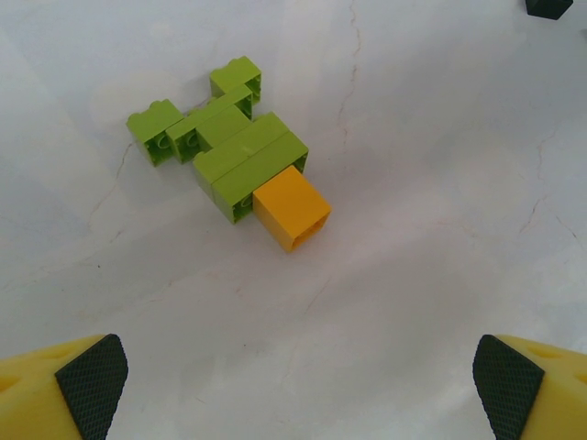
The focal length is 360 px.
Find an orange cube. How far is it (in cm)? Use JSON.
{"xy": [292, 213], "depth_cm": 21.4}
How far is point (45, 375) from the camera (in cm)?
6.9
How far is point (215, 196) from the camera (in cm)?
22.9
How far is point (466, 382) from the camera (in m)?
0.222
